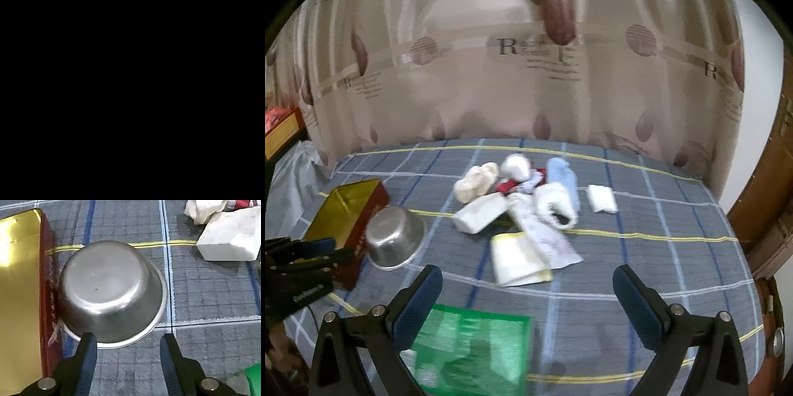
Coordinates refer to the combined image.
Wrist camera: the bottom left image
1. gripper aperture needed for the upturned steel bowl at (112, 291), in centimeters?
Approx. 11.7 centimeters
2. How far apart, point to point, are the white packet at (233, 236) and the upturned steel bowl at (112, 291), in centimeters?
Approx. 14.3 centimeters
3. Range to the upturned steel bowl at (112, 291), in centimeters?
Approx. 21.8 centimeters
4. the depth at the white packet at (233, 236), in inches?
Approx. 9.3 inches
